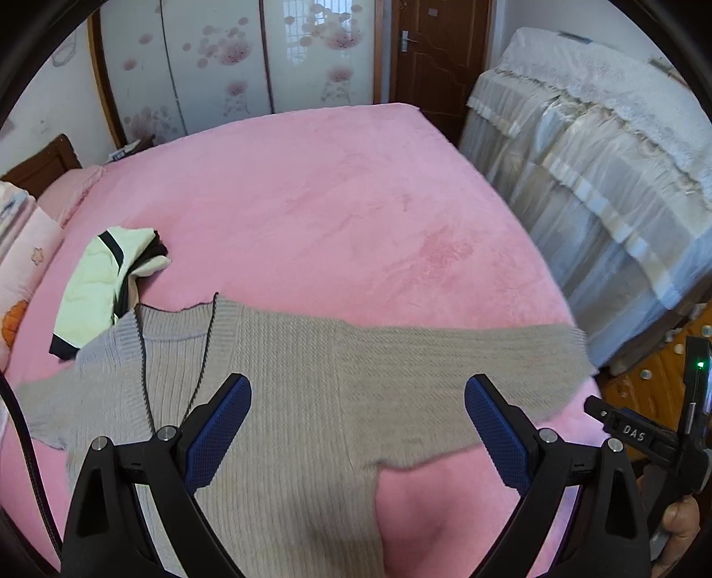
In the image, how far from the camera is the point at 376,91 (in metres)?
1.429

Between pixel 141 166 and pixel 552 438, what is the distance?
1.428 metres

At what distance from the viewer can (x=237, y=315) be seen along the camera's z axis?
1.196ft

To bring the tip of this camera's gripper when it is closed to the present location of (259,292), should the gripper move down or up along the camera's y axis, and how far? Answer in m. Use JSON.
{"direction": "up", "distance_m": 0.049}

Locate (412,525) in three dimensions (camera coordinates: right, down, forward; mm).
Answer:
(64, 242, 218)

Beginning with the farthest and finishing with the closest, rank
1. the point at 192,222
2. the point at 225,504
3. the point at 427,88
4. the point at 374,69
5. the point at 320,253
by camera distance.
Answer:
the point at 427,88
the point at 374,69
the point at 192,222
the point at 320,253
the point at 225,504

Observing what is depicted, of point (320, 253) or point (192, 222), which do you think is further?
point (192, 222)

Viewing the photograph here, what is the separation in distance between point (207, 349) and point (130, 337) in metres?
0.155

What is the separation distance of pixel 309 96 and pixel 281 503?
78.63 inches

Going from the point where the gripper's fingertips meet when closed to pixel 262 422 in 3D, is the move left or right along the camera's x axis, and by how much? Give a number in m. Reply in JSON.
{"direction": "left", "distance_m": 0.107}

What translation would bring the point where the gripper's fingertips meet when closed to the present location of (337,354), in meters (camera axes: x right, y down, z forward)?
(-0.020, 0.031, 0.207)

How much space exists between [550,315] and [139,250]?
739mm

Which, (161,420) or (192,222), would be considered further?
(192,222)

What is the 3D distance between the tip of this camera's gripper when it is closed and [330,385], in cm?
19.6

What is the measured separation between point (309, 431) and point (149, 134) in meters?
2.353

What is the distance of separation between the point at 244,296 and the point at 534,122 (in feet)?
4.009

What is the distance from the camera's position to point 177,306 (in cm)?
39.6

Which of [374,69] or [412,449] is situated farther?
[374,69]

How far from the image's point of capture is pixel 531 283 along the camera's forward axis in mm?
398

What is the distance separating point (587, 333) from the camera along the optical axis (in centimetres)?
70.6

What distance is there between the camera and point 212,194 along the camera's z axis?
604mm

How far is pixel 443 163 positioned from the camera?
64.1 cm

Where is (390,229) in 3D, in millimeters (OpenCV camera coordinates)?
(66, -130, 480)

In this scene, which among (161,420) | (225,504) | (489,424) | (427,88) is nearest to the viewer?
(489,424)

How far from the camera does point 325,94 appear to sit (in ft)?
4.696

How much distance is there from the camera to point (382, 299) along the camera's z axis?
391 mm

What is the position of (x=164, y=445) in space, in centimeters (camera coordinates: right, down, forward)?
(-5.8, 4.4, 6.1)
